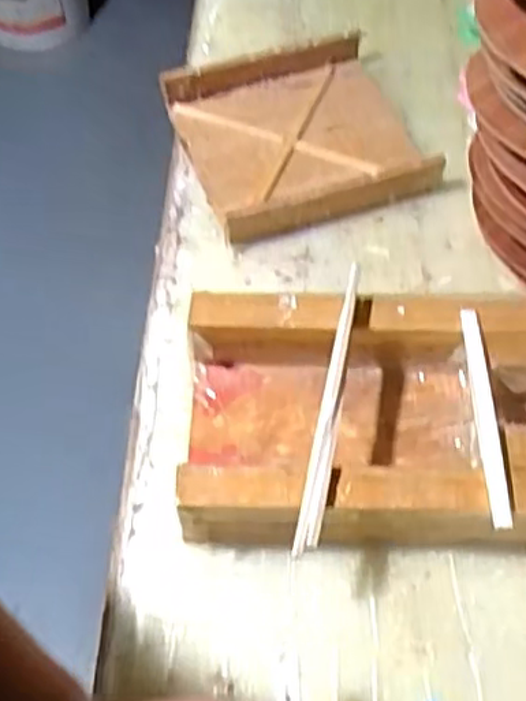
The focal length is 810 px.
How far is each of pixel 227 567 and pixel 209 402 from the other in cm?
12.2

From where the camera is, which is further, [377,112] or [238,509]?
[377,112]

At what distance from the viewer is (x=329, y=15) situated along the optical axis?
933 millimetres

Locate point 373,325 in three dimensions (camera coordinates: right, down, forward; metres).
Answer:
(0.081, -0.018, 0.584)

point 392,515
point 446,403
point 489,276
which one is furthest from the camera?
point 489,276

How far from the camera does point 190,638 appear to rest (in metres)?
0.517

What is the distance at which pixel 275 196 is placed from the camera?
699mm

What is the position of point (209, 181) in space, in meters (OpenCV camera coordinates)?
(-0.047, -0.153, 0.739)

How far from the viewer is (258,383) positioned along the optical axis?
2.010ft

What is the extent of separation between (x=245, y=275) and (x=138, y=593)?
0.908ft

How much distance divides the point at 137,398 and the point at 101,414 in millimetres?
1877

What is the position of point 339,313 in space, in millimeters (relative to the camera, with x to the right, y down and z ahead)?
(56, -27, 582)

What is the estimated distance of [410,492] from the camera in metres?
0.506

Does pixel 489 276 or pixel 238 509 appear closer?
pixel 238 509

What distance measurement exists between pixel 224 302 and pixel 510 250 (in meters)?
0.219

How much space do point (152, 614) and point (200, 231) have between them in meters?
0.333

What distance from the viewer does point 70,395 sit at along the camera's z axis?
2.453 metres

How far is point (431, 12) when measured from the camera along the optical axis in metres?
0.903

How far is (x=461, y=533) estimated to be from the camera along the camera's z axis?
0.533 m

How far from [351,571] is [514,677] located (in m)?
0.121

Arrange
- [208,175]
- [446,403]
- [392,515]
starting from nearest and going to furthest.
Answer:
1. [392,515]
2. [446,403]
3. [208,175]

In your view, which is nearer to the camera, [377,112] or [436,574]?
[436,574]

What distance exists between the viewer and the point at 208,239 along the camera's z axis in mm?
719
